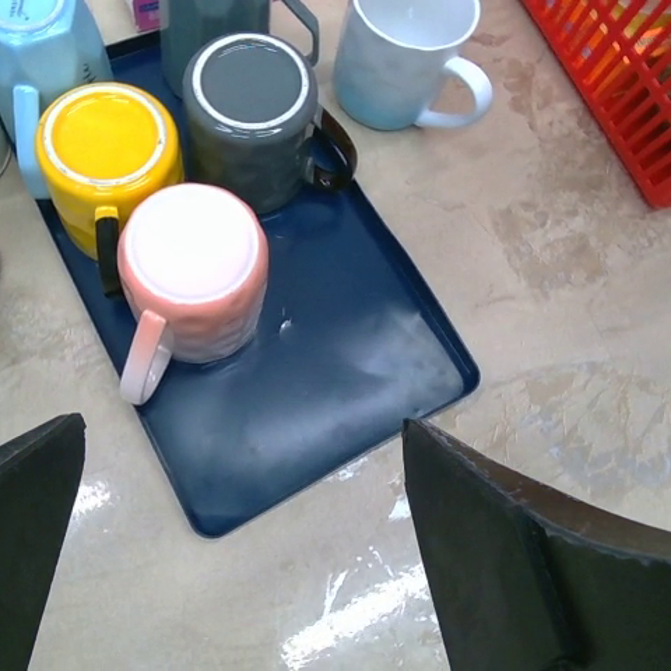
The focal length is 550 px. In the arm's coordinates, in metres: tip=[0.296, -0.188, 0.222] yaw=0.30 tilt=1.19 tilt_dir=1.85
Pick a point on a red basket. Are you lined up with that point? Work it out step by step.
Red basket: pixel (633, 56)
Going straight down, the gripper lands at: (237, 489)
Error right in the image ≈ 0.281 m
Error up in the image ≈ 0.298 m
Image right, in the arm's axes = (cos(yaw), sin(yaw)) = (cos(0.30), sin(0.30)) = (0.955, 0.296)
Image up, in the arm's axes = (-sin(yaw), cos(yaw)) = (-0.296, 0.955)
Move = error right · image right + error up · image up = 0.281 · (0.955, 0.296) + 0.298 · (-0.296, 0.955) = (0.180, 0.368) m
New position = tip + move = (0.296, -0.188) + (0.180, 0.368) = (0.476, 0.180) m
Length of the move = √(0.180² + 0.368²) = 0.410 m
Lined up (within 0.02 m)? 0.410 ≥ 0.02, so no
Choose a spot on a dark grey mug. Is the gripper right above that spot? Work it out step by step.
Dark grey mug: pixel (255, 111)
Going straight down, the gripper lands at: (237, 489)
Error right in the image ≈ 0.006 m
Error up in the image ≈ 0.211 m
Image right, in the arm's axes = (cos(yaw), sin(yaw)) = (cos(0.30), sin(0.30)) = (0.955, 0.296)
Image up, in the arm's axes = (-sin(yaw), cos(yaw)) = (-0.296, 0.955)
Move = error right · image right + error up · image up = 0.006 · (0.955, 0.296) + 0.211 · (-0.296, 0.955) = (-0.057, 0.203) m
New position = tip + move = (0.296, -0.188) + (-0.057, 0.203) = (0.239, 0.015) m
Length of the move = √((-0.057)² + 0.203²) = 0.211 m
Lined up (within 0.02 m)? 0.211 ≥ 0.02, so no
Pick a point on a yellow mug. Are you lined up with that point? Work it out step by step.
Yellow mug: pixel (109, 153)
Going straight down, the gripper lands at: (237, 489)
Error right in the image ≈ -0.077 m
Error up in the image ≈ 0.178 m
Image right, in the arm's axes = (cos(yaw), sin(yaw)) = (cos(0.30), sin(0.30)) = (0.955, 0.296)
Image up, in the arm's axes = (-sin(yaw), cos(yaw)) = (-0.296, 0.955)
Move = error right · image right + error up · image up = -0.077 · (0.955, 0.296) + 0.178 · (-0.296, 0.955) = (-0.126, 0.147) m
New position = tip + move = (0.296, -0.188) + (-0.126, 0.147) = (0.170, -0.041) m
Length of the move = √((-0.126)² + 0.147²) = 0.194 m
Lined up (within 0.02 m)? 0.194 ≥ 0.02, so no
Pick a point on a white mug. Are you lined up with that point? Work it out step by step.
White mug: pixel (397, 52)
Going straight down, the gripper lands at: (237, 489)
Error right in the image ≈ 0.098 m
Error up in the image ≈ 0.270 m
Image right, in the arm's axes = (cos(yaw), sin(yaw)) = (cos(0.30), sin(0.30)) = (0.955, 0.296)
Image up, in the arm's axes = (-sin(yaw), cos(yaw)) = (-0.296, 0.955)
Move = error right · image right + error up · image up = 0.098 · (0.955, 0.296) + 0.270 · (-0.296, 0.955) = (0.014, 0.287) m
New position = tip + move = (0.296, -0.188) + (0.014, 0.287) = (0.310, 0.099) m
Length of the move = √(0.014² + 0.287²) = 0.287 m
Lined up (within 0.02 m)? 0.287 ≥ 0.02, so no
